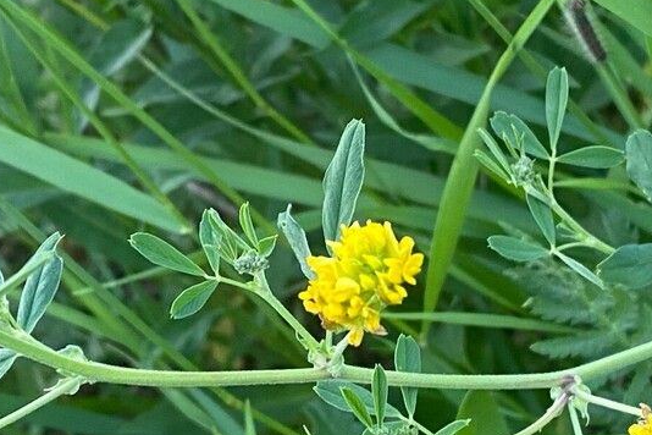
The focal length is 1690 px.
Prompt: Need depth of the yellow flower at column 360, row 279 from the camera. Give it in inches. Roughly is fine.
Response: around 8 in

Prompt: Distance of the green leaflet at column 343, row 180 from the lens? Give it in inches. Roughly is fine.
Response: around 9 in

Prompt: Can you measure the yellow flower at column 360, row 279 to the spot at pixel column 420, row 199? Give it in inches. Roughly is fine.
Response: around 5 in

